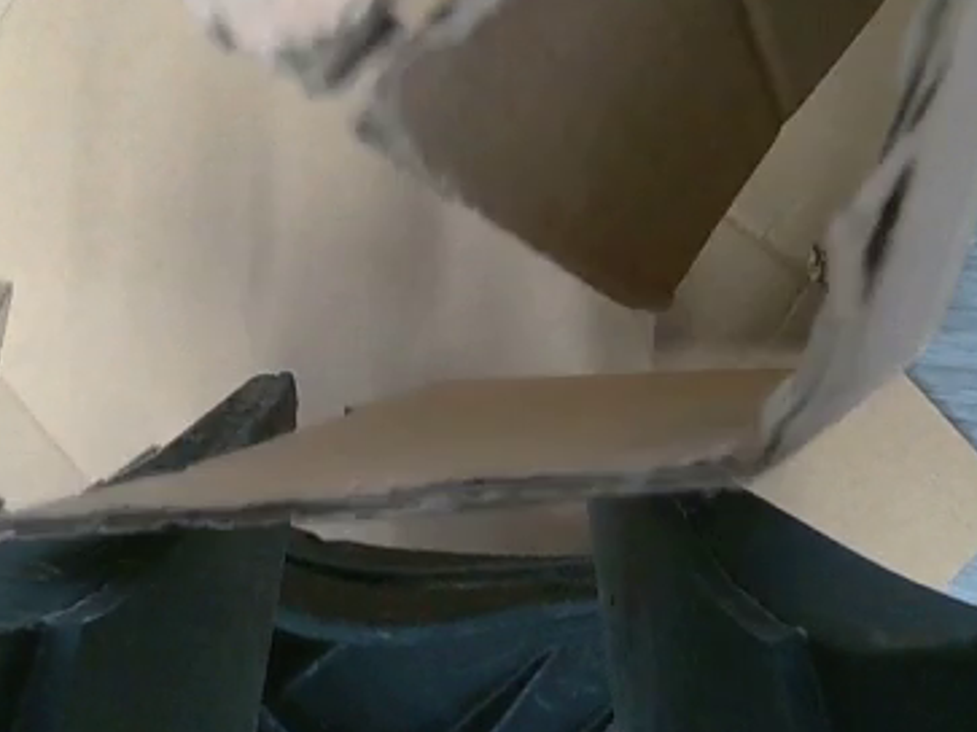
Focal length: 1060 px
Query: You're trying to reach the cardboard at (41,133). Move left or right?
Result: The lateral correction needed for the cardboard at (41,133) is to the left.
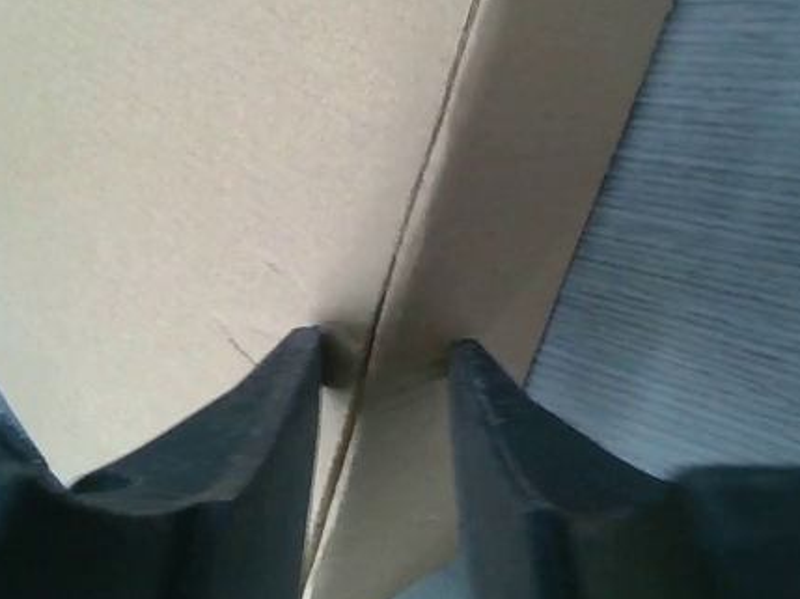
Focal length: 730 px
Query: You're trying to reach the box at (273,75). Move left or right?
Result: The lateral correction needed for the box at (273,75) is to the left.
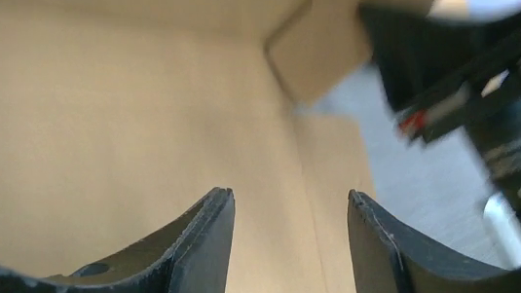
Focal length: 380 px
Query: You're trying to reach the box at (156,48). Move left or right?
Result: The lateral correction needed for the box at (156,48) is to the left.
